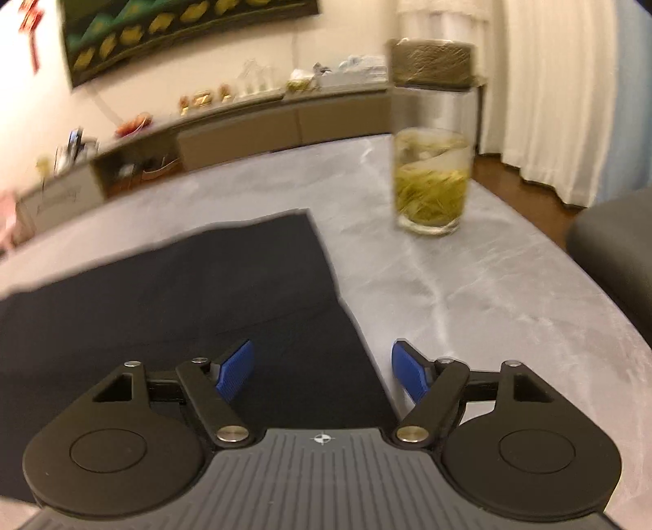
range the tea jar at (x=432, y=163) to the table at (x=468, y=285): 9 centimeters.
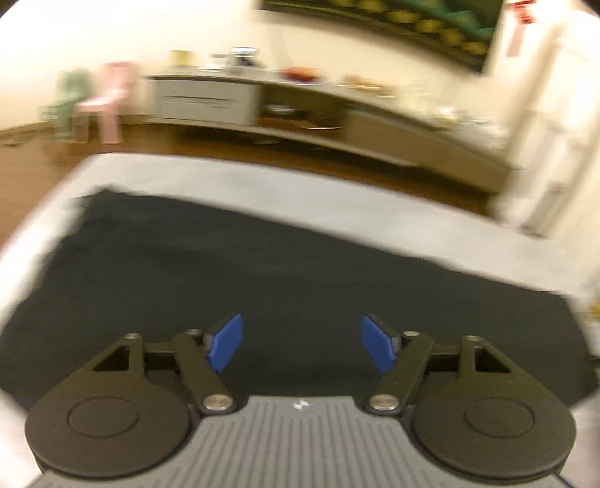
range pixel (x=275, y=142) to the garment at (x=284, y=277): 149 centimeters.
